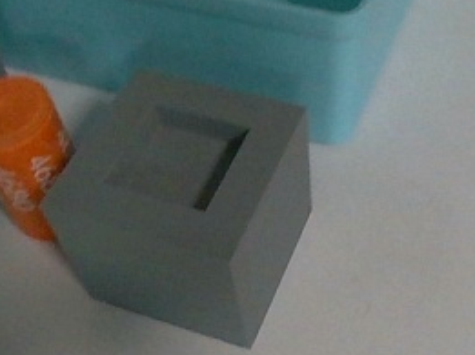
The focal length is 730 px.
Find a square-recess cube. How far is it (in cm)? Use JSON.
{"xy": [182, 241], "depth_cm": 29.2}
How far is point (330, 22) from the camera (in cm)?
33.8
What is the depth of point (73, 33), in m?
0.416
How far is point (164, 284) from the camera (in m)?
0.325
